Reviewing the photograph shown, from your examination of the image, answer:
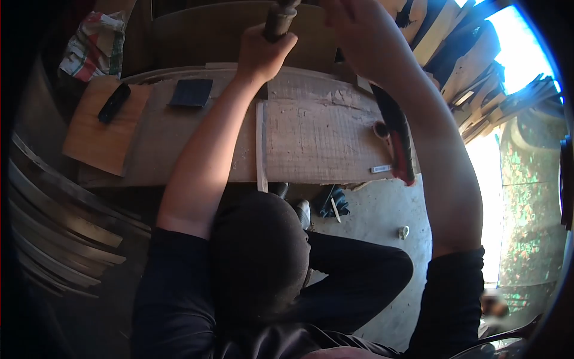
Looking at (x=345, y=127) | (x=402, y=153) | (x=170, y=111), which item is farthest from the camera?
(x=345, y=127)

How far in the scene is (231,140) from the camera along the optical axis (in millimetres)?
258

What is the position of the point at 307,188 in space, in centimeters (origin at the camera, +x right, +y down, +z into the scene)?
(6.3, 2.3, 76.5)

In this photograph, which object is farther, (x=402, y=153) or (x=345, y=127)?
(x=345, y=127)

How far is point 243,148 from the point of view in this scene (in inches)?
15.53

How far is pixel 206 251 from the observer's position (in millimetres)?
205

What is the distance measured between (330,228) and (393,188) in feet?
1.546

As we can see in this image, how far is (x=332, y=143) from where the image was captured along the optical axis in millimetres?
466

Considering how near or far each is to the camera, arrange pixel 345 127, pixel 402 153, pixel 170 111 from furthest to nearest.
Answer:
pixel 345 127 → pixel 170 111 → pixel 402 153

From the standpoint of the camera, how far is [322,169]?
1.468 ft

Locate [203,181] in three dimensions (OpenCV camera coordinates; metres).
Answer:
(-0.117, -0.001, 0.225)

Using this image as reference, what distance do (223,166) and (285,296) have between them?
0.670 ft

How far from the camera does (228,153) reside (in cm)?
25.9

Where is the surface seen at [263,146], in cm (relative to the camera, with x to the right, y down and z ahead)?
(-6.3, -7.9, 40.1)

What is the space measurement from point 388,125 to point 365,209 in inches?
28.24

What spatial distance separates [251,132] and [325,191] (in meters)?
0.470

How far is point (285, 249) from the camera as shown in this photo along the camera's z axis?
0.228m

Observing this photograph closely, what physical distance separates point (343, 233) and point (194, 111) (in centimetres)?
74.8

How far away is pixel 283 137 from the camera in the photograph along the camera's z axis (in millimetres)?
428

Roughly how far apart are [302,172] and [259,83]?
23.5cm

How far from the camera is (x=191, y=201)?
0.214m

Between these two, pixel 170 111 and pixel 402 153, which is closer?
pixel 402 153
